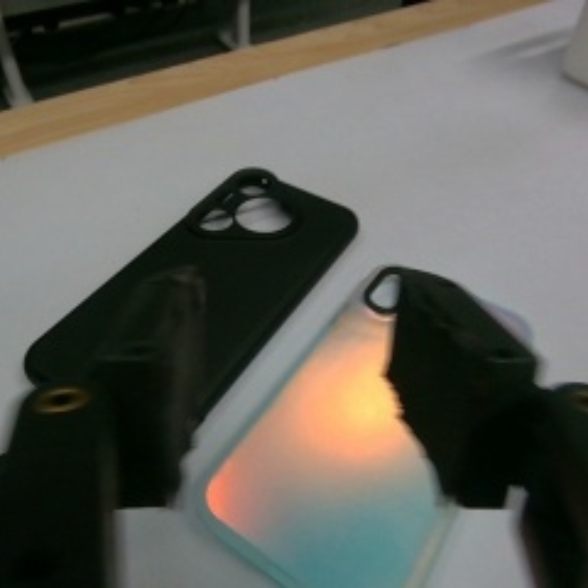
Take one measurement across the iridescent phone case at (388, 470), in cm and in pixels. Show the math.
True span ≈ 7.5 cm
Edges: (285, 386), (450, 521)
Span in the image = √((450 - 285)² + (521 - 386)²) = 213 px
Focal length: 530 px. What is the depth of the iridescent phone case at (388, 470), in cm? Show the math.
Distance = focal length · true span / span in the image = 530 · 7.5 / 213 = 18.7 cm
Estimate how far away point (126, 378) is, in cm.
7.7
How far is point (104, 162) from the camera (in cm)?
31.9
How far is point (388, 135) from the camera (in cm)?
34.2
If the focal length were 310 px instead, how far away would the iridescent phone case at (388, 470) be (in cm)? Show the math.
Distance = focal length · true span / span in the image = 310 · 7.5 / 213 = 10.9 cm
